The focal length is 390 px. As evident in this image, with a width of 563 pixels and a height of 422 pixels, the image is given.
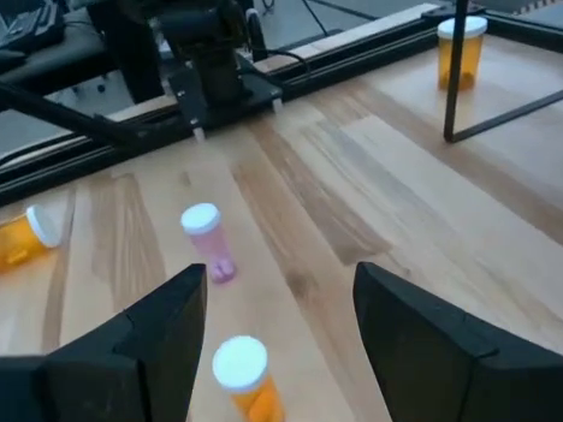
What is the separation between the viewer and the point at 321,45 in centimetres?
64.6

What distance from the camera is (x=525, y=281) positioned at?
258 millimetres

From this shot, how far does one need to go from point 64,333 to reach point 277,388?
6.93 inches

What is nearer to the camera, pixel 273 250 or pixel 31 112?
pixel 273 250

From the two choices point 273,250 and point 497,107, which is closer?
point 273,250

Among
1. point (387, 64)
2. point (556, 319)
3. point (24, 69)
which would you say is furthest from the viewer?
point (24, 69)

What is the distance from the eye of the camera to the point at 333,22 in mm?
3328

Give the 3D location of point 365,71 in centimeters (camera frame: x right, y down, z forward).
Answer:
(11.0, -18.7, 53.5)

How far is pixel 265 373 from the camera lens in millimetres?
178

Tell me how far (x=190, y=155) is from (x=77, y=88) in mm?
495

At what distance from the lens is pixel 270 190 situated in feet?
1.239

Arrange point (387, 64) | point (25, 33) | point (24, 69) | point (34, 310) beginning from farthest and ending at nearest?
point (25, 33) > point (24, 69) > point (387, 64) > point (34, 310)

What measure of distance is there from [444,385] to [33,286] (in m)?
0.370

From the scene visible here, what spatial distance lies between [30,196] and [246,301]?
1.141ft

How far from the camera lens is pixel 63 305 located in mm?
310

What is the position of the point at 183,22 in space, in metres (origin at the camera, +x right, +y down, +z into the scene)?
(-0.108, -0.207, 0.418)

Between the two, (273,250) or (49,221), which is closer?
(273,250)

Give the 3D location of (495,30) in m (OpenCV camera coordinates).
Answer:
(0.284, -0.242, 0.547)

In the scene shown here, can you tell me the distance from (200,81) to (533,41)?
413 millimetres

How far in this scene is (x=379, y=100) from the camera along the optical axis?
472 millimetres

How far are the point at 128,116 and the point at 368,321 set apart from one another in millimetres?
576

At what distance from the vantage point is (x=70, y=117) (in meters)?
0.429

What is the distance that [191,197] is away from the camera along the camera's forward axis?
15.48 inches
